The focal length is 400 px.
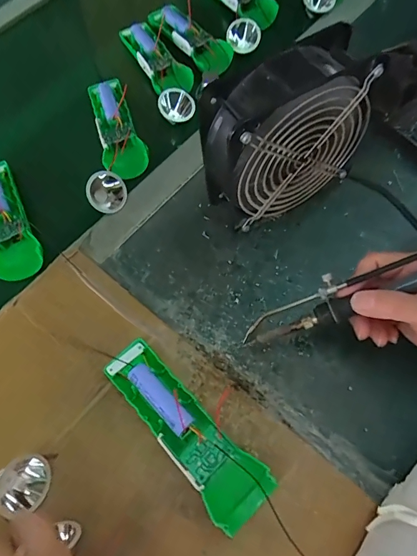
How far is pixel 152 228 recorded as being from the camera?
16.17 inches

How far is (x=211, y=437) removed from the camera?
0.302 meters

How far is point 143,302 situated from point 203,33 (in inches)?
12.76

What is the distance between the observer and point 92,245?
409mm

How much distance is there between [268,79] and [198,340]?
0.729ft

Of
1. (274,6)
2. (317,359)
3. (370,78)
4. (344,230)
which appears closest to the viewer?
(370,78)

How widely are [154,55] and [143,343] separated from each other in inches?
13.33

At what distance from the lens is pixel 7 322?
1.220 feet

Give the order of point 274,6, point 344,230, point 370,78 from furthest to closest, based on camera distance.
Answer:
point 274,6 → point 344,230 → point 370,78

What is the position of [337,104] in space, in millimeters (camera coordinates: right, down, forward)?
(99, -134, 307)

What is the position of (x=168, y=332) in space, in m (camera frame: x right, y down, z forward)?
(-0.037, 0.050, 0.365)

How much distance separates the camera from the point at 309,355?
355 mm

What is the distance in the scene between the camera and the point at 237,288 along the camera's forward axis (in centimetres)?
38.5

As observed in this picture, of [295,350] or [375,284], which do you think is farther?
[295,350]

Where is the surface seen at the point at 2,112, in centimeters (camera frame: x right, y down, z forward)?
(-32.2, -25.9, 62.0)

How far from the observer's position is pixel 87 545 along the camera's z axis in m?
0.295

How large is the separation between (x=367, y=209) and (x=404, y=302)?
0.492ft

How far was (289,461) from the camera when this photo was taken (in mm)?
314

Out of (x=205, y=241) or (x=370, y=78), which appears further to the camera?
(x=205, y=241)

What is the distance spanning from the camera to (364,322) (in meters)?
0.308

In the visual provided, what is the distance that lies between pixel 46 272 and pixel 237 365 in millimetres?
204

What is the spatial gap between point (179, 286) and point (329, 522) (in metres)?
0.230

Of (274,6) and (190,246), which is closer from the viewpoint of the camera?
(190,246)
